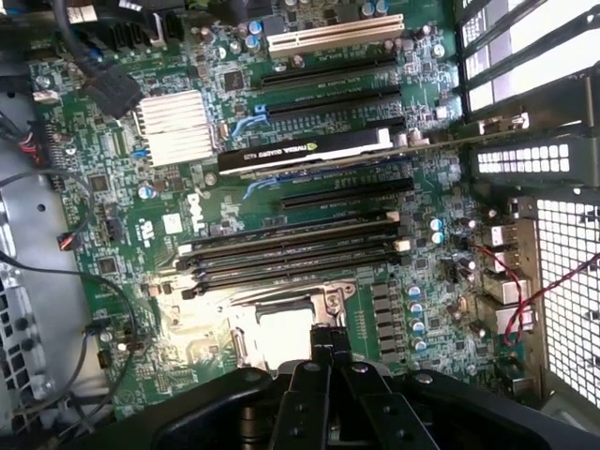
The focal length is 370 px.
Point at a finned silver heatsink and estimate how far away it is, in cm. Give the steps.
Location: (173, 124)
Edges: (169, 95), (180, 162)
Apparent size = √((180 - 169)² + (162 - 95)²) = 68 px
Actual size ≈ 4.4 cm
Distance from the camera = focal length × actual size / apparent size = 370 × 4.4 / 68 = 23.9 cm
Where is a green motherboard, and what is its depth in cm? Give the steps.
Location: (146, 211)
Edges: (80, 238), (461, 180)
Apparent size = √((461 - 80)² + (238 - 180)²) = 385 px
Actual size ≈ 27.0 cm
Distance from the camera = focal length × actual size / apparent size = 370 × 27.0 / 385 = 25.9 cm
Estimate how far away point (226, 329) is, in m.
0.269
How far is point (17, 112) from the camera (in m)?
0.258
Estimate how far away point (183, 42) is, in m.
0.241
